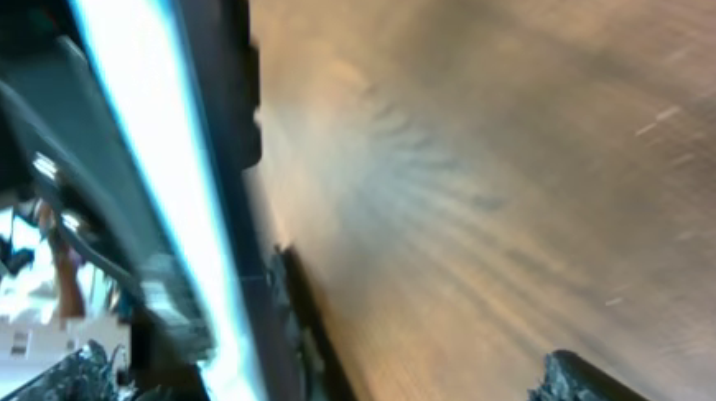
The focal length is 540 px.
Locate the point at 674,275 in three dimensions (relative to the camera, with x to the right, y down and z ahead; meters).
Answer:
(0.119, 0.028, 0.206)

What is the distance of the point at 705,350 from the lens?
0.20 meters

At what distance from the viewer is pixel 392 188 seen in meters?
0.39

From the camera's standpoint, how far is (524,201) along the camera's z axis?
0.909 ft

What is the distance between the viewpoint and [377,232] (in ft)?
1.34

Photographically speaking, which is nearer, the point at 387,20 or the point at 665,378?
the point at 665,378

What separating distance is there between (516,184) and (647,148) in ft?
0.24

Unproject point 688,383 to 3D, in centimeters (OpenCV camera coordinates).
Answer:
(12.0, 6.6, 19.9)

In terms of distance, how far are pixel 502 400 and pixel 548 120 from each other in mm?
144

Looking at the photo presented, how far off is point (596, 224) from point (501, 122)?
0.08 meters

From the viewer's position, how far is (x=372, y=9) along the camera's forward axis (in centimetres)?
44.4

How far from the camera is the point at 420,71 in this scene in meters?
0.37

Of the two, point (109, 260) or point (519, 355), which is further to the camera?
point (519, 355)

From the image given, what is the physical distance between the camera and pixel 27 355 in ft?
1.07

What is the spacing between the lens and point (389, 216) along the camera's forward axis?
394 millimetres

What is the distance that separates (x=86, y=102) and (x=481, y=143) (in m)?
0.23

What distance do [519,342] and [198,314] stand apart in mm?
205

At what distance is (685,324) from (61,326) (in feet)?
1.18

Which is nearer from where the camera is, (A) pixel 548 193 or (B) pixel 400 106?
(A) pixel 548 193

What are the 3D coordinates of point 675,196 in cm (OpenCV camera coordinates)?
(12.2, -0.2, 20.8)

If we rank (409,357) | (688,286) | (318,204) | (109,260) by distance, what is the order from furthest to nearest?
(318,204)
(409,357)
(688,286)
(109,260)

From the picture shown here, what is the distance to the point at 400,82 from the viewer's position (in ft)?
1.30

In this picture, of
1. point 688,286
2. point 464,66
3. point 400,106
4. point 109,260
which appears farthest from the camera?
point 400,106
